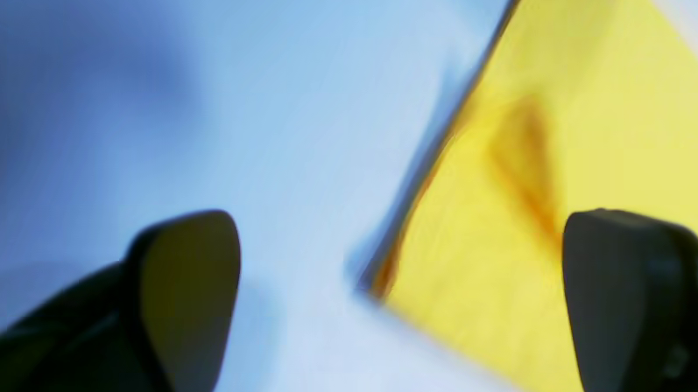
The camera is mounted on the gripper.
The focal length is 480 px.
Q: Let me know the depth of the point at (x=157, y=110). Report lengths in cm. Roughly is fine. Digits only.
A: 20
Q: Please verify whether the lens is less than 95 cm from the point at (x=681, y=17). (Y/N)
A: Y
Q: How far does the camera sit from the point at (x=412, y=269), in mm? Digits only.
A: 213
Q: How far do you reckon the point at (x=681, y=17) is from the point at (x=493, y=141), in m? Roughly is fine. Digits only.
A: 0.28
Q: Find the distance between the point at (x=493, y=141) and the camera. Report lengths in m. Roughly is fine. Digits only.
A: 0.26
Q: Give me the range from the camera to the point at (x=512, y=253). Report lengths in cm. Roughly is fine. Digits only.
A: 24
